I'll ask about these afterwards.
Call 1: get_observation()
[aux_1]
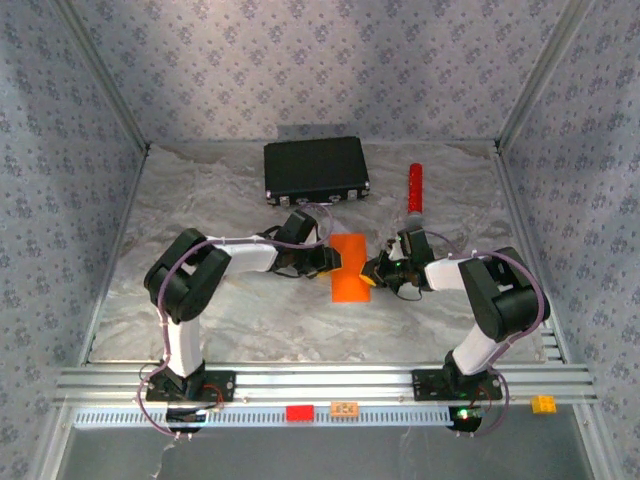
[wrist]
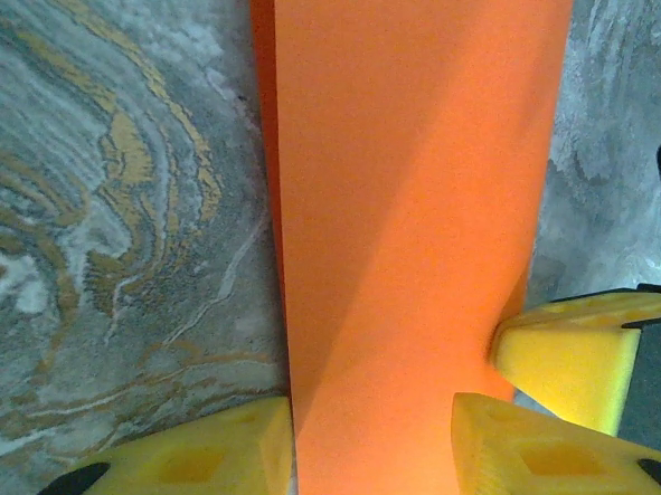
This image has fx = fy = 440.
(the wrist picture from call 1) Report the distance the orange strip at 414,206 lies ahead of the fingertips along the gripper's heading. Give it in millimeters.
Approximately 31 millimetres.
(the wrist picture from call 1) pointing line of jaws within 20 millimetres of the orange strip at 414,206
No.
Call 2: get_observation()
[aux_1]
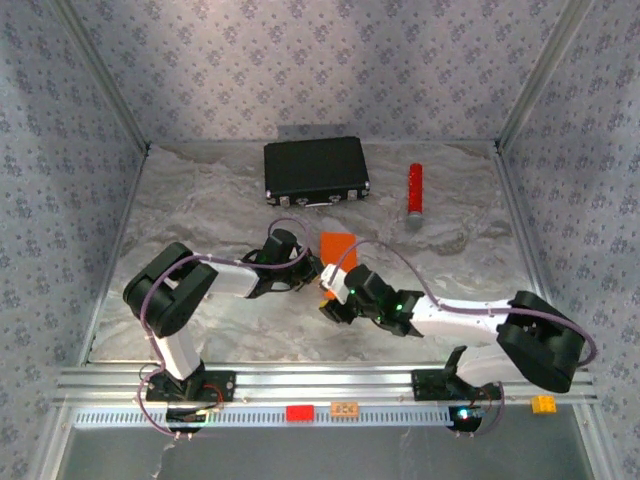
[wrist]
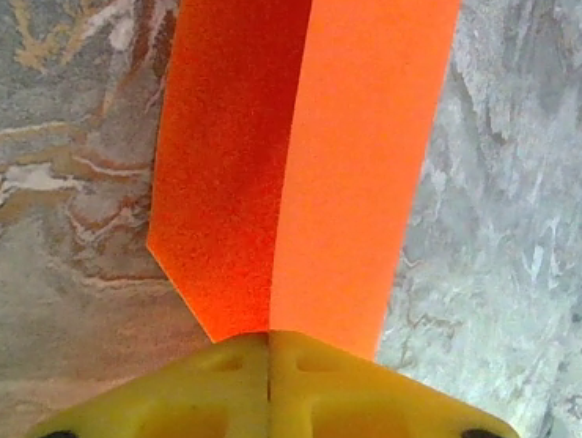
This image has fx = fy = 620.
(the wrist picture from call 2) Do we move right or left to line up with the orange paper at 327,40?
Right.
